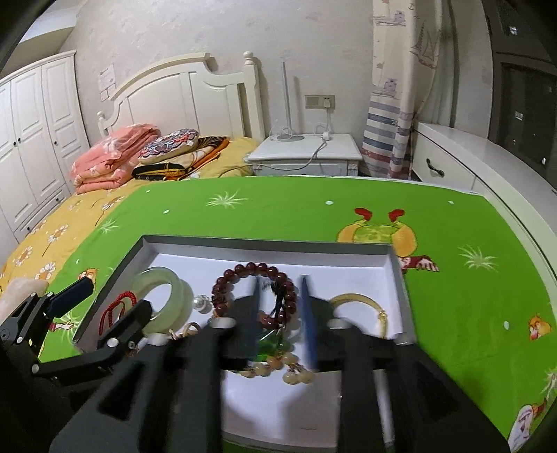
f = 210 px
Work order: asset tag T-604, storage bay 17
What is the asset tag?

T-604

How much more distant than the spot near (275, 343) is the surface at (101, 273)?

About 0.087 meters.

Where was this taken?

a bedroom

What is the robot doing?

It seems to be picking up or sorting jewelry in a tray.

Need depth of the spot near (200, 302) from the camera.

About 0.182 meters.

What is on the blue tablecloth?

The tablecloth is green, not blue, and a tray of jewelry is on it.

